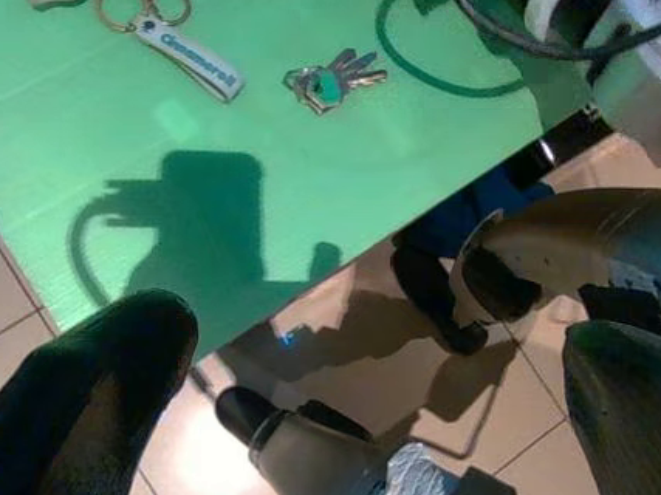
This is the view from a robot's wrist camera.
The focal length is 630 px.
Which is nearer in depth, the spot at [166, 375] or the spot at [208, 265]? Answer: the spot at [166, 375]
So how far away from us is the spot at [158, 164] in this picture? Answer: 31.6 centimetres
Along the viewing direction, how far away is the spot at [47, 421]? Answer: 6.4 centimetres
Camera distance of the spot at [48, 461]? Answer: 6.1 centimetres
Range to the spot at [349, 376]? Answer: 83.0 centimetres
What's the depth to the spot at [209, 449]? Answer: 76.5 centimetres
how far between the spot at [349, 376] and the spot at [47, 421] Answer: 78.4 centimetres
